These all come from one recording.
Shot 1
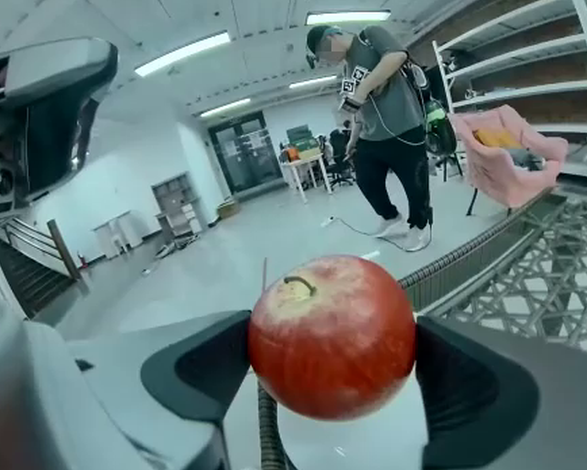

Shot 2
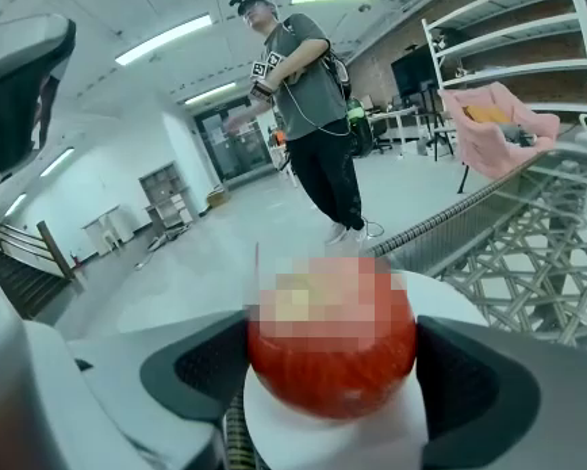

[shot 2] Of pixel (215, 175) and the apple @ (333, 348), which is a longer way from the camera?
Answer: Pixel (215, 175) is the more distant one.
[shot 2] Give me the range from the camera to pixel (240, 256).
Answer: Roughly 1.94 m from the viewpoint.
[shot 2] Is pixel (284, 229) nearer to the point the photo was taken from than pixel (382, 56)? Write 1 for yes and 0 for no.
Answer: 1
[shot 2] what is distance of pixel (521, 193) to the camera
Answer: 0.17 m, roughly.
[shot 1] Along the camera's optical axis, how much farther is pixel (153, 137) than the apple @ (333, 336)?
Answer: by 3.25 m
